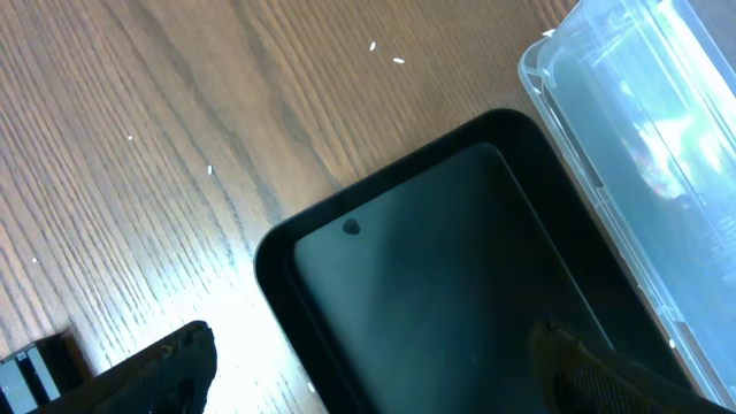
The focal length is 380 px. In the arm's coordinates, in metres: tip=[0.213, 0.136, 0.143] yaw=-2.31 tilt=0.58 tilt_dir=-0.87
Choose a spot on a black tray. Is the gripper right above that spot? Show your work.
Black tray: pixel (412, 275)
Going straight down, the gripper lands at: (348, 285)
Gap right in the image ≈ 0.042 m
Gap up in the image ≈ 0.007 m
Image right, in the arm's axes = (cos(yaw), sin(yaw)) = (cos(-2.31), sin(-2.31)) = (-0.674, -0.739)
Image up, in the arm's axes = (-sin(yaw), cos(yaw)) = (0.739, -0.674)
Move = gap right · image right + gap up · image up = 0.042 · (-0.674, -0.739) + 0.007 · (0.739, -0.674) = (-0.023, -0.036) m
New position = tip + move = (0.213, 0.136) + (-0.023, -0.036) = (0.190, 0.100) m
Length of the move = √((-0.023)² + (-0.036)²) = 0.043 m
Lined up (within 0.02 m)? 0.043 ≥ 0.02, so no
